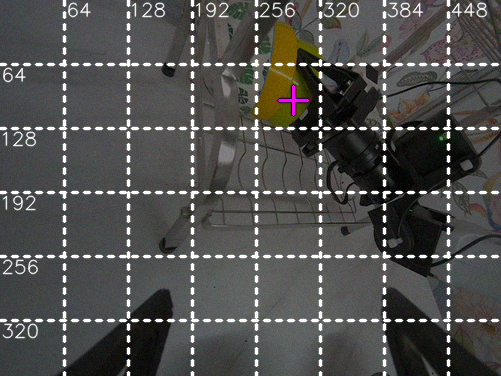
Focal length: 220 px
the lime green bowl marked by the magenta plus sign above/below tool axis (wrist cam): up by 4.8 cm
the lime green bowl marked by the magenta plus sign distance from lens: 26.5 cm
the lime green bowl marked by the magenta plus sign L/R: right
